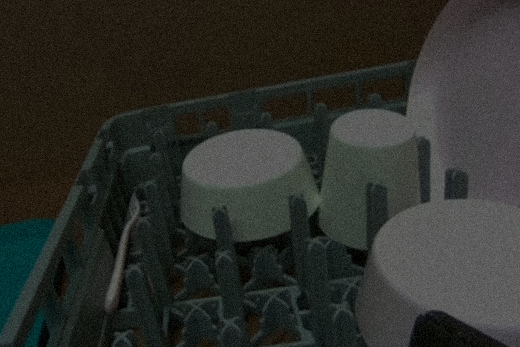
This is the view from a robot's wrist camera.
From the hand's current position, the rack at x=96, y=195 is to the left.
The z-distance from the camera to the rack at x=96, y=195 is 0.392 m.
